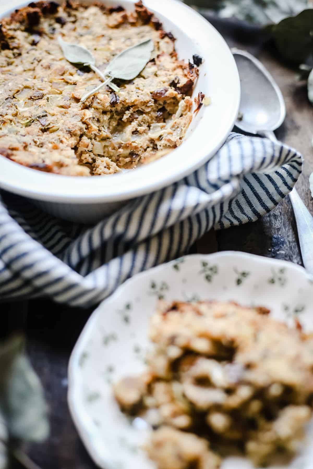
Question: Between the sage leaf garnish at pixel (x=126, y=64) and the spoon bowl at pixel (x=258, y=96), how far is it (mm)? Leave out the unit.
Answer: 107

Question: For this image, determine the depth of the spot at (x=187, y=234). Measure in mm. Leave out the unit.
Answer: 412

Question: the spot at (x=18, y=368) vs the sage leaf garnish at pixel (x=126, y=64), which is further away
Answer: sage leaf garnish at pixel (x=126, y=64)

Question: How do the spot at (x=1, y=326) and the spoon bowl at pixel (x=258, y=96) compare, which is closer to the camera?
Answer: spot at (x=1, y=326)

